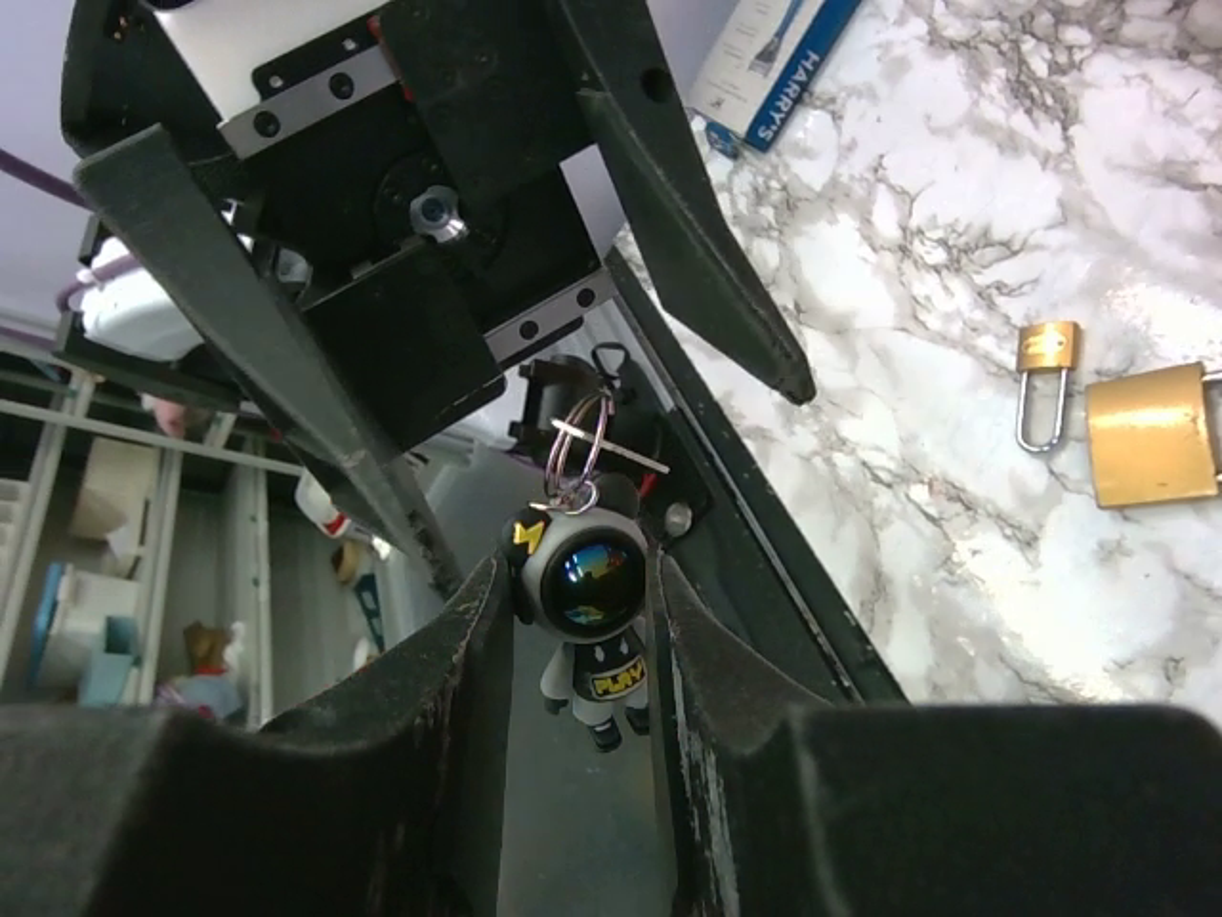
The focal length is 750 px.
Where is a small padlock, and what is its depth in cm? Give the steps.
Position in the image: (1051, 342)
Endpoints: (1038, 452), (1049, 323)
Span in the image = √((1049 − 1038)² + (452 − 323)²) = 129 px
Actual span ≈ 7.3 cm
Depth = focal length × actual span ÷ span in the image = 750 × 7.3 ÷ 129 = 42.4 cm
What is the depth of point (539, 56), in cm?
18.5
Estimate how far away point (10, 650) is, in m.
1.923
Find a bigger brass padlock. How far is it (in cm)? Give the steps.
Position in the image: (1148, 421)
Endpoints: (1150, 374), (1165, 501)
Span in the image = √((1165 − 1150)² + (501 − 374)²) = 128 px
Actual span ≈ 6.4 cm
Depth = focal length × actual span ÷ span in the image = 750 × 6.4 ÷ 128 = 37.5 cm
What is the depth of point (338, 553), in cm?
290.7
